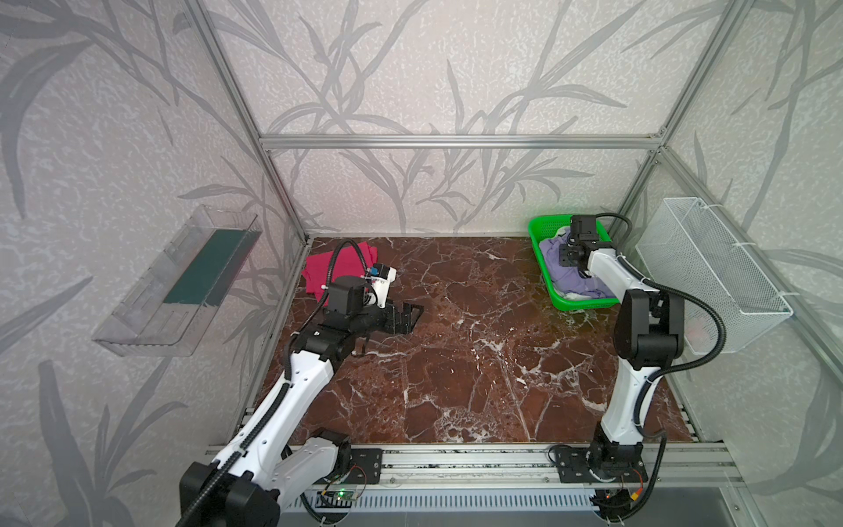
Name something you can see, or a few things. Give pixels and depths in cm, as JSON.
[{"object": "green circuit board", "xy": [345, 495], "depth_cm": 71.7}, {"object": "aluminium horizontal frame bar", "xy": [617, 141], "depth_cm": 96.8}]
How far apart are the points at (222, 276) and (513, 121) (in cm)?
84.2
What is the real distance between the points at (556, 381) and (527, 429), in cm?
15.9
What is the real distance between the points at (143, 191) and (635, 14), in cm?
112.6
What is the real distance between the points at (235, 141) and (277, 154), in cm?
13.4
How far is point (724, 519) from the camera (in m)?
0.703
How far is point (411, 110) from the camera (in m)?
0.921
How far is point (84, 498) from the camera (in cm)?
51.3
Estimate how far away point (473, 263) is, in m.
1.168
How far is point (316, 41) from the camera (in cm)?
79.1
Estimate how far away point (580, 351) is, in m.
0.941
